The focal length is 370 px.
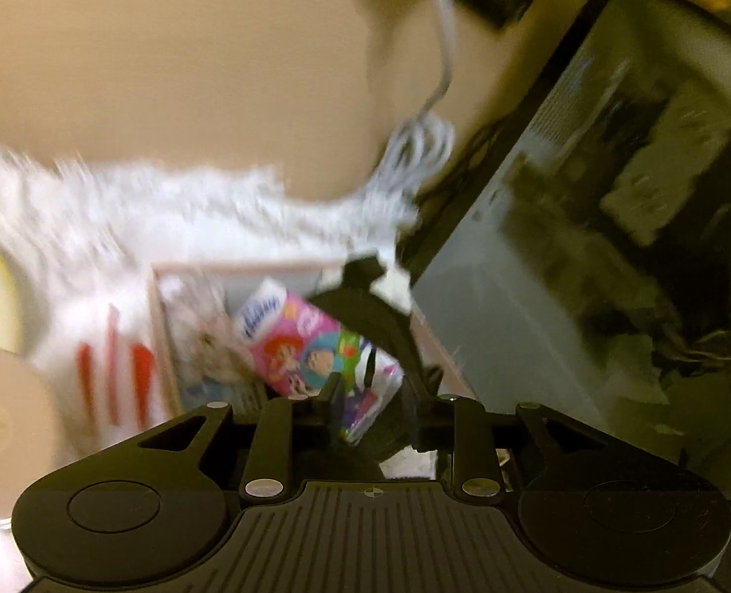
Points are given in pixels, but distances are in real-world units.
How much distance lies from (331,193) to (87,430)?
27.1 centimetres

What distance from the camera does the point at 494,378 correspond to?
0.942 feet

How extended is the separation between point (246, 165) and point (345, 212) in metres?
0.09

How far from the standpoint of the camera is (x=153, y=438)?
0.07 meters

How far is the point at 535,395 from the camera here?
26.4 centimetres

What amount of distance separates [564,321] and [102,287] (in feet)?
1.16

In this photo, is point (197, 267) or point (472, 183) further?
point (472, 183)

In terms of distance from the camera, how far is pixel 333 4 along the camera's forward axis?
0.19m

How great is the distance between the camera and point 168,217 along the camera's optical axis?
23.0 centimetres

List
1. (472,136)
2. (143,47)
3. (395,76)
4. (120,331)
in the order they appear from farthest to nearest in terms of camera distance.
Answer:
(472,136) → (395,76) → (120,331) → (143,47)

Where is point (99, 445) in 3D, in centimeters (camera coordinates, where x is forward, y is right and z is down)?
(15.2, -14.8, 8.2)

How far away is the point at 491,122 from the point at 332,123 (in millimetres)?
176

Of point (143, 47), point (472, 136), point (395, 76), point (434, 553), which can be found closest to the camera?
point (434, 553)

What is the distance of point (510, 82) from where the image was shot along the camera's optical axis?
1.009ft

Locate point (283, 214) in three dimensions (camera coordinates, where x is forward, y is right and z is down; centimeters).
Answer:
(27.8, -6.5, -6.4)

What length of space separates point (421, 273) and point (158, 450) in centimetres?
30.0

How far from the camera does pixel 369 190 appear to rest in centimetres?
30.7

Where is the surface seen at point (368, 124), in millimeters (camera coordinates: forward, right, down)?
(290, 2, -147)

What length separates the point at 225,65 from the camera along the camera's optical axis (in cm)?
19.5

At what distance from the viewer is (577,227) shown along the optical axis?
0.28 metres

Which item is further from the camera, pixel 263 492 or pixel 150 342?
pixel 150 342

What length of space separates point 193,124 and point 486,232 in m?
0.26

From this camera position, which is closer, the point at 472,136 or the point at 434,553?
the point at 434,553
